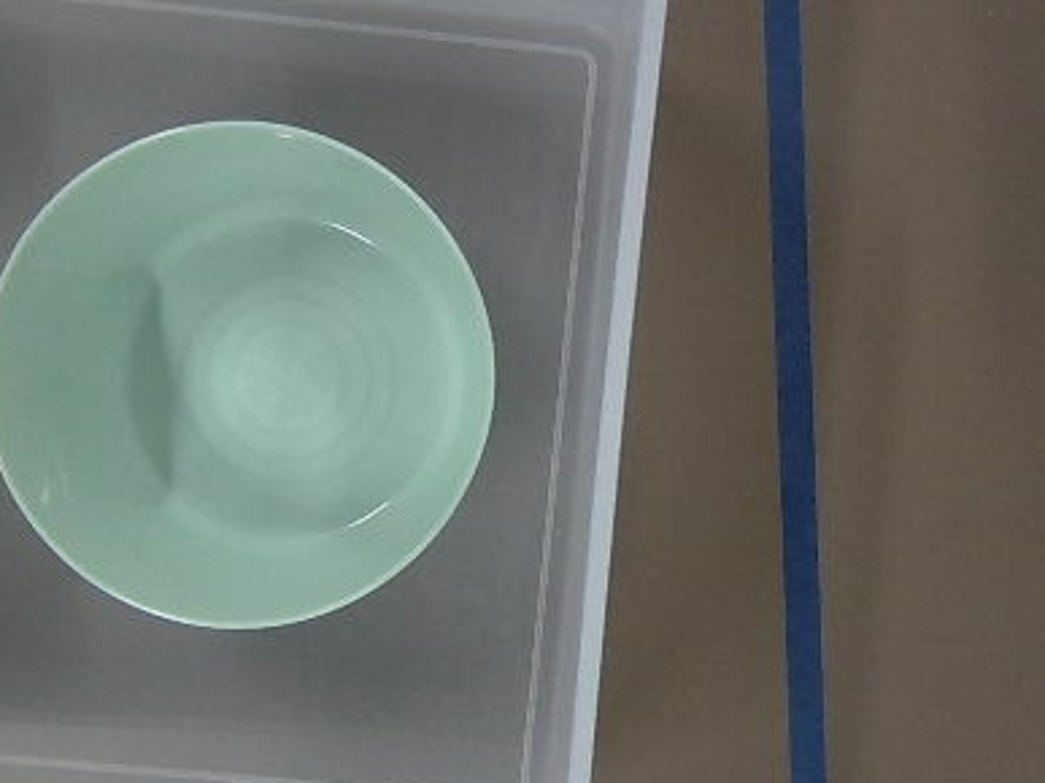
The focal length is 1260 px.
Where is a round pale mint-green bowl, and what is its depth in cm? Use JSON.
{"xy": [241, 368], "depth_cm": 34.1}
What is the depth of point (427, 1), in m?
0.338
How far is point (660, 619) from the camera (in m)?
0.347
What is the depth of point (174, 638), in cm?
34.1
